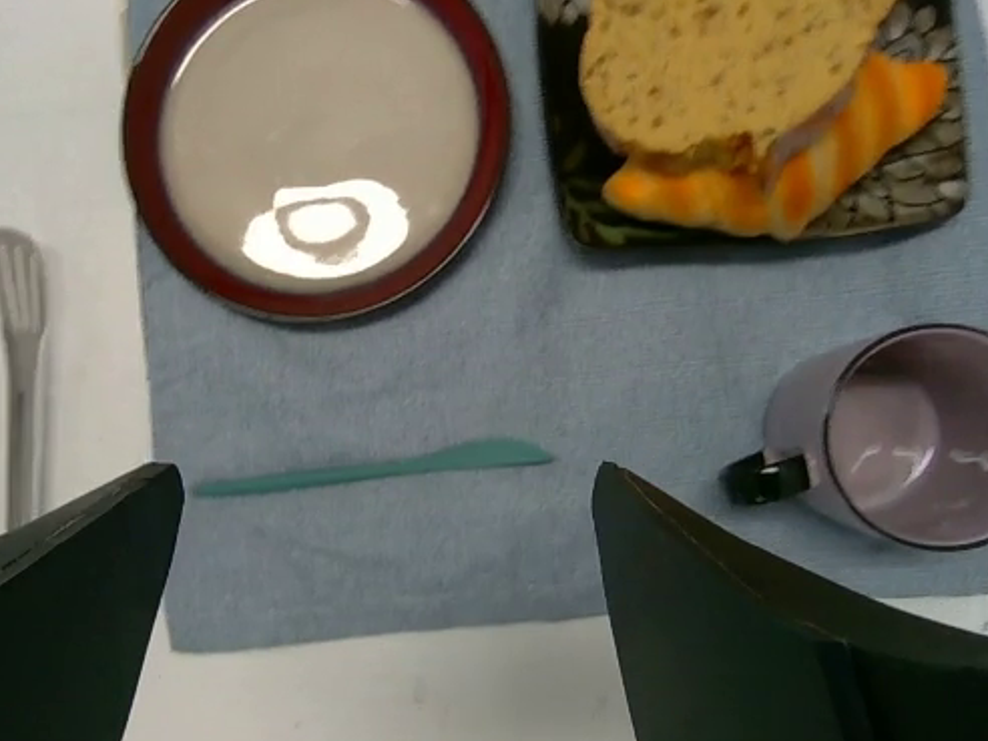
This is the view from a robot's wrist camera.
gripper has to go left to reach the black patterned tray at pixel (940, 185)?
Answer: no
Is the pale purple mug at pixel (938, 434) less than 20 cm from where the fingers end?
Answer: no
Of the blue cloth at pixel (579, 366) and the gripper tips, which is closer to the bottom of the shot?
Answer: the gripper tips
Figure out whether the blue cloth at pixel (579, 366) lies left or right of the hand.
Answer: right
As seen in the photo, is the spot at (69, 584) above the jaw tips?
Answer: no
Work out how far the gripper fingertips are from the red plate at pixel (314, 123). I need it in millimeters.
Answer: approximately 311 mm
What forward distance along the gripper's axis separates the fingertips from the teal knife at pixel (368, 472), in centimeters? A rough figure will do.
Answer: approximately 15 cm
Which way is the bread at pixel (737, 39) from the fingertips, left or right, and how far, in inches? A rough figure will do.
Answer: right: 5 in
